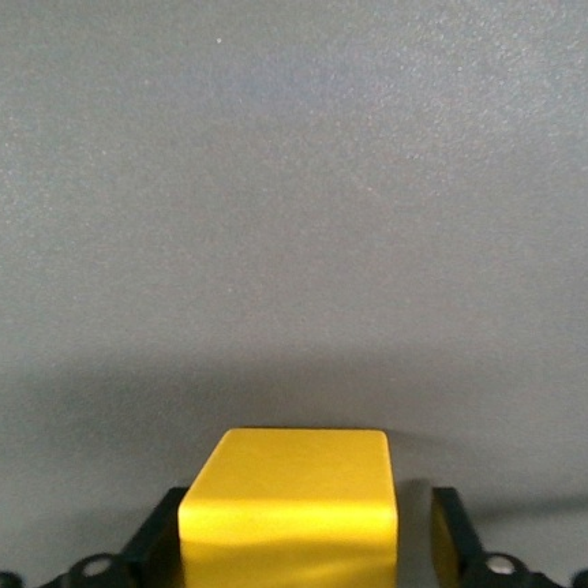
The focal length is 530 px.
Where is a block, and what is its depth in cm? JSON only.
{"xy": [288, 510], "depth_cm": 10.8}
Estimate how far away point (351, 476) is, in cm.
12.2
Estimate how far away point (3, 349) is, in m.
0.162
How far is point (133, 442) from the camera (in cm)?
16.5
